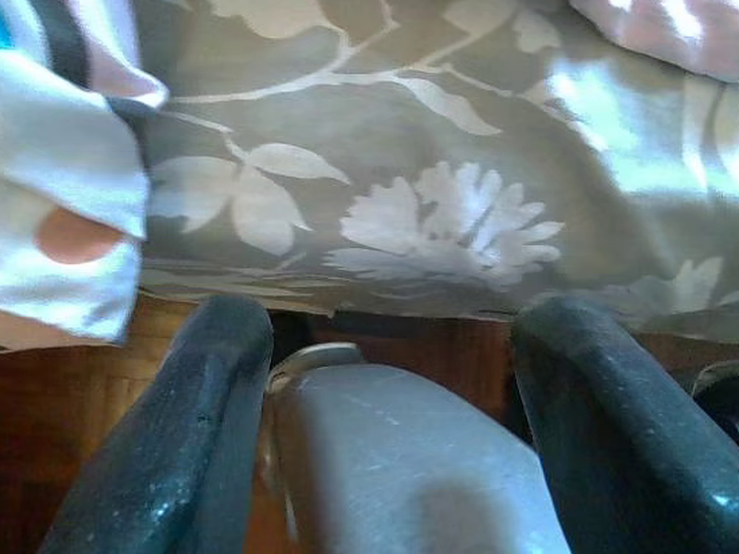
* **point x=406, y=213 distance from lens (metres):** 0.244
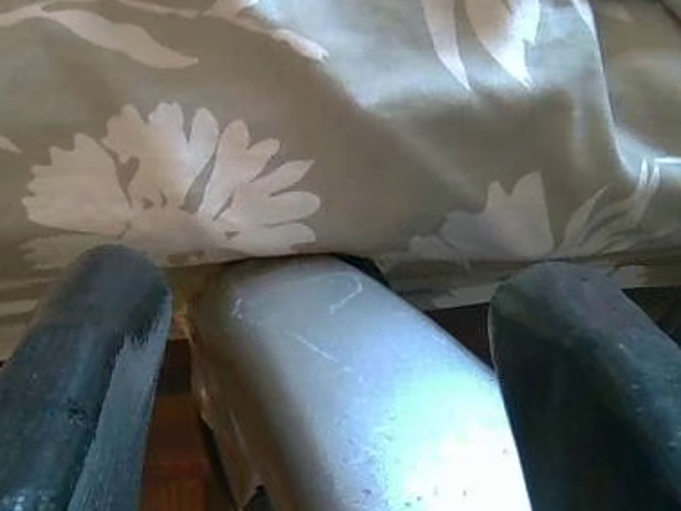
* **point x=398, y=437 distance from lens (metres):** 0.189
